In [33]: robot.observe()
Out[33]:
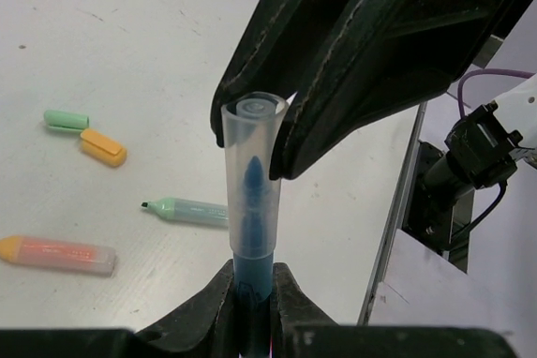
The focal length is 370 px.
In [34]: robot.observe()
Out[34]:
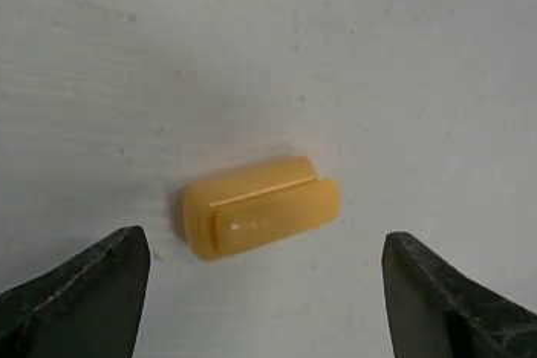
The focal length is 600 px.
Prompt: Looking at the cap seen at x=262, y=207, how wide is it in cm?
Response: 2.5 cm

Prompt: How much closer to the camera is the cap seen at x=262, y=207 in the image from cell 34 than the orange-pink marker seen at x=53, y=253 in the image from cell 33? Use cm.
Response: 13.5 cm

